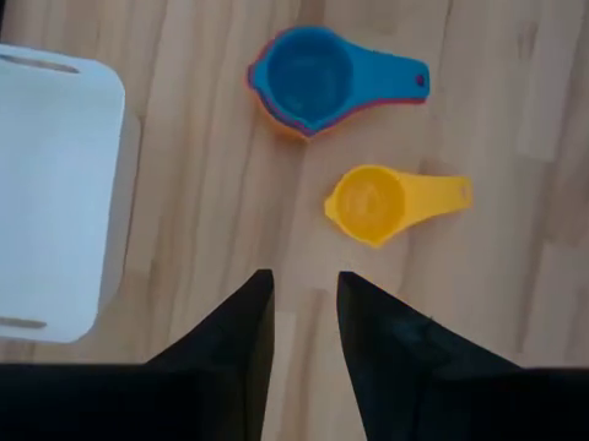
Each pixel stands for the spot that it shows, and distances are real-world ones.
How long would a straight line from the spot at <466, 370> to the spot at <450, 145> be?
Answer: The spot at <466, 370> and the spot at <450, 145> sit about 361 mm from each other.
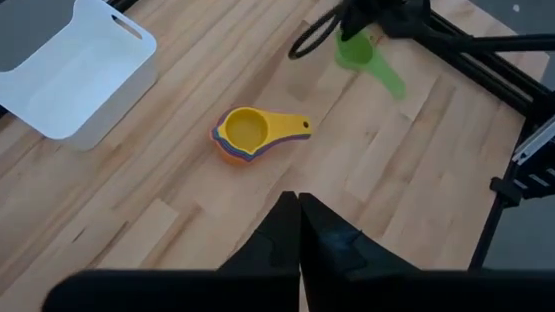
How long would a straight line from the spot at <505, 27> to the spot at <27, 28> be?
Answer: The spot at <505, 27> and the spot at <27, 28> sit about 1762 mm from each other.
